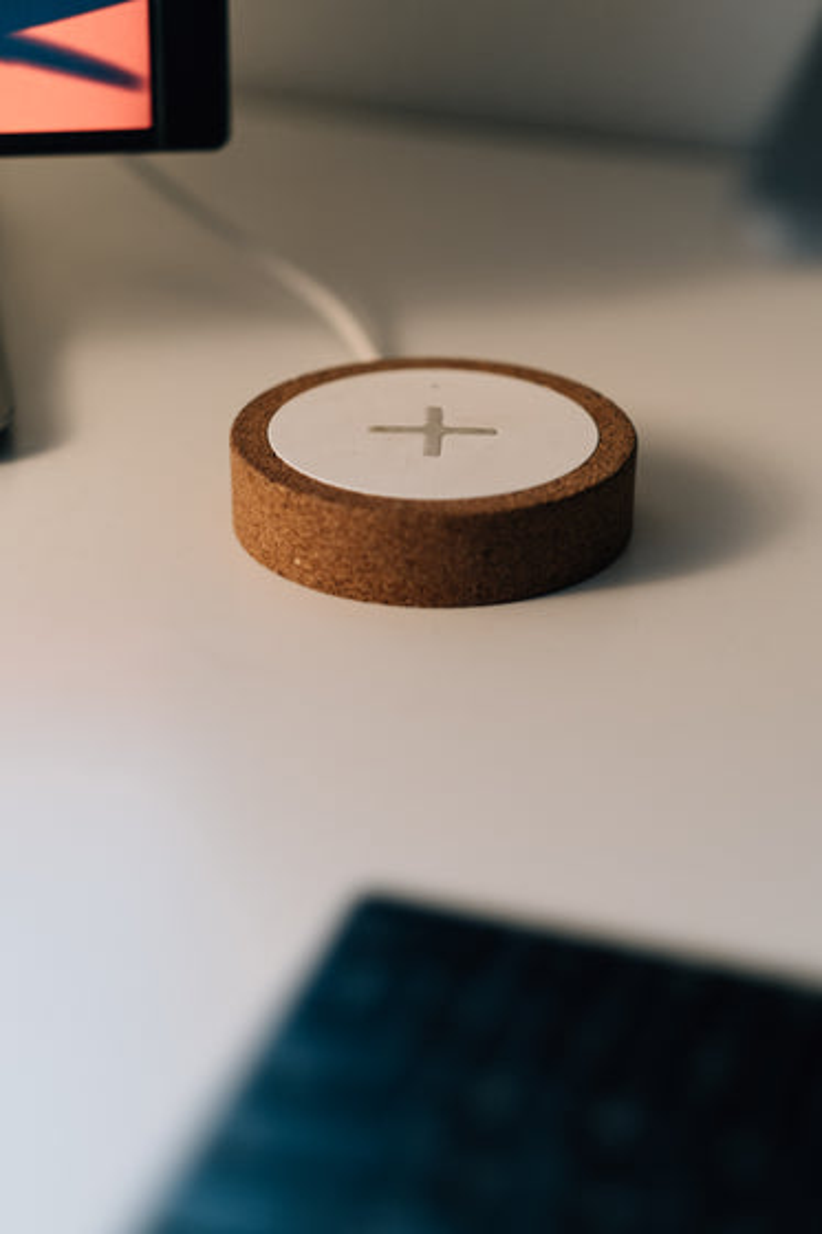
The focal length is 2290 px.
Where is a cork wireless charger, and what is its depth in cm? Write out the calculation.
Position in the image: (435, 479)
Opposite edges: (232, 479), (633, 483)
Size in the image = sqrt((633 - 232)^2 + (483 - 479)^2) = 401 px
True size ≈ 9.6 cm
Depth = focal length * true size / size in the image = 2290 * 9.6 / 401 = 54.8 cm
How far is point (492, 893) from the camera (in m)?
0.458
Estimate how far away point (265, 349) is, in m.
0.688
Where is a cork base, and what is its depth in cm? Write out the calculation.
Position in the image: (435, 527)
Opposite edges: (236, 510), (629, 514)
Size in the image = sqrt((629 - 236)^2 + (514 - 510)^2) = 393 px
True size ≈ 9.2 cm
Depth = focal length * true size / size in the image = 2290 * 9.2 / 393 = 53.6 cm
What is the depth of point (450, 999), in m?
0.429
